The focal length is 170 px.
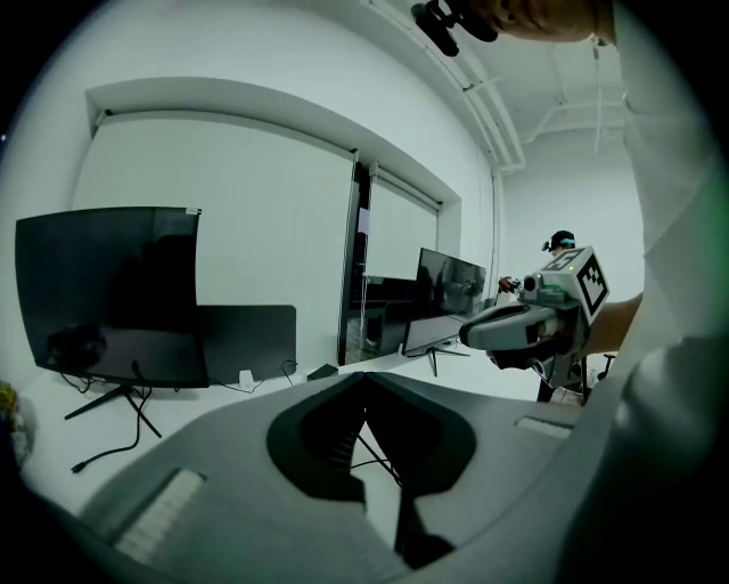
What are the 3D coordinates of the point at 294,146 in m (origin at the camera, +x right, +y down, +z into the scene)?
(-0.300, -0.612, 0.586)

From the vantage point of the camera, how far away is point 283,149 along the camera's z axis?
562 mm

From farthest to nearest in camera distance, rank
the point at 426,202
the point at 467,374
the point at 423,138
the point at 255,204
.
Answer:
the point at 426,202, the point at 423,138, the point at 467,374, the point at 255,204

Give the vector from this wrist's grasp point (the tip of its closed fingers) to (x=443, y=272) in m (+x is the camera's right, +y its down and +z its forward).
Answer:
(0.289, -0.115, 0.497)

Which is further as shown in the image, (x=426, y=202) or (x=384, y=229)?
(x=426, y=202)

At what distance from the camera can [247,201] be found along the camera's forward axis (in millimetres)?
529

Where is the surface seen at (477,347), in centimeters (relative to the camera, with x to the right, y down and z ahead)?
(12.2, 6.3, 16.0)

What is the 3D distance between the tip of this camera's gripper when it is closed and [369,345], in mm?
1019

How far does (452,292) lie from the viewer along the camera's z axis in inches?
26.54

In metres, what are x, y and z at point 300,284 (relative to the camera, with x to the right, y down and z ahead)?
(-0.270, -0.016, 0.697)

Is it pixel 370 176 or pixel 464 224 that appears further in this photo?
pixel 464 224

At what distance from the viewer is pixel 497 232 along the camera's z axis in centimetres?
180.6

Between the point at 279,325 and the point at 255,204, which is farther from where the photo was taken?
the point at 255,204

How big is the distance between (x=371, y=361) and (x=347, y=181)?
846 millimetres

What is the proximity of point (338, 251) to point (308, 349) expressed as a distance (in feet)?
1.572

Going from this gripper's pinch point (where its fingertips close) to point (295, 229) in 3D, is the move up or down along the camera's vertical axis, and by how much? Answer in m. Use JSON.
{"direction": "up", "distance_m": 0.293}

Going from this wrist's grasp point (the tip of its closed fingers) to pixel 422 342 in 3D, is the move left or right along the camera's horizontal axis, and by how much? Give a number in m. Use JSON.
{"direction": "right", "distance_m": 0.211}

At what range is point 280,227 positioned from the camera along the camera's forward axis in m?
0.619

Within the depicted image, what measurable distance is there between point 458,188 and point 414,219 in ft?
1.671

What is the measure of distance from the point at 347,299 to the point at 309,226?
17.16 inches

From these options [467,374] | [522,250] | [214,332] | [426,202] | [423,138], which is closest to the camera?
[214,332]

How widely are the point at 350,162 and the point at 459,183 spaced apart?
3.233 ft

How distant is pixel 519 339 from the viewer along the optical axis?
137mm

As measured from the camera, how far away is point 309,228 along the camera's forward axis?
688mm

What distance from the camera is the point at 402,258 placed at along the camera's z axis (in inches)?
43.86

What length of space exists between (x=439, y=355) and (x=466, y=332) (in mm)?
742

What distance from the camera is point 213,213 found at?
18.30 inches
